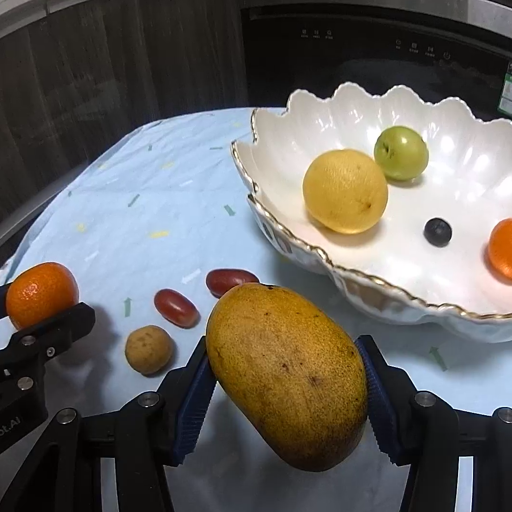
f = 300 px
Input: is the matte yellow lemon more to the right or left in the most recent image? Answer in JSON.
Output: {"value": "right"}
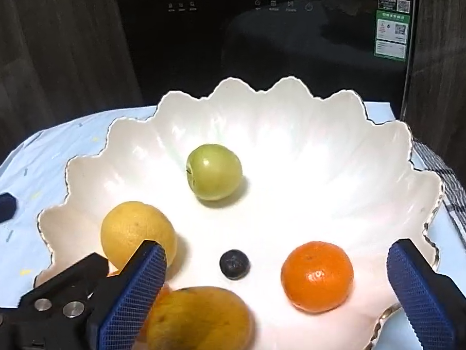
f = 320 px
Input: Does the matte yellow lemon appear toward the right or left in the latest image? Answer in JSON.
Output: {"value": "left"}
